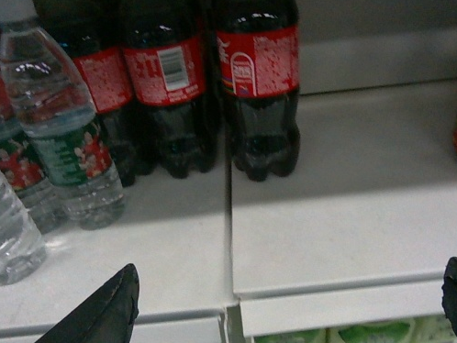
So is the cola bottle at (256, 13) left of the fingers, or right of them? left
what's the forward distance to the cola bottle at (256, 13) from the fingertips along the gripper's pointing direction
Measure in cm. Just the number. 27.6
